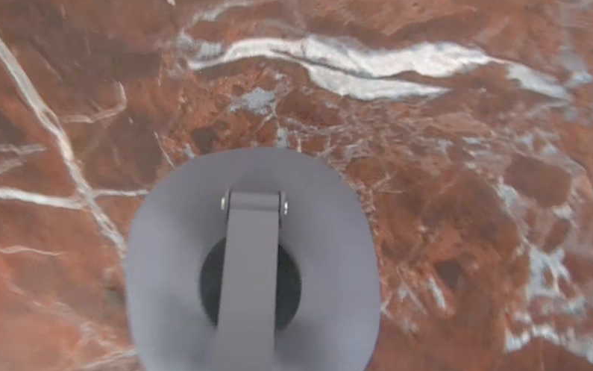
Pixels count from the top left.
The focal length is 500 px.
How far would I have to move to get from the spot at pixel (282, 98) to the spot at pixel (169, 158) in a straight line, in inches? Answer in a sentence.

Measured point to point, the spot at pixel (282, 98) and the spot at pixel (169, 158) are 1.7 inches apart.

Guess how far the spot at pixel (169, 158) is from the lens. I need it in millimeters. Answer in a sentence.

Looking through the camera, the spot at pixel (169, 158) is about 168 millimeters away.

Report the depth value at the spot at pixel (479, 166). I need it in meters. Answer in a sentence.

The spot at pixel (479, 166) lies at roughly 0.176 meters from the camera.

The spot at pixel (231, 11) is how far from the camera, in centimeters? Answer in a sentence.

The depth of the spot at pixel (231, 11) is 17.3 centimeters.

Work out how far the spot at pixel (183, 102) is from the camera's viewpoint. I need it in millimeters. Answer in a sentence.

In this image, the depth of the spot at pixel (183, 102) is roughly 170 millimeters.

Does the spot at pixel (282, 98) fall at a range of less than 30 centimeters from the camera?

Yes

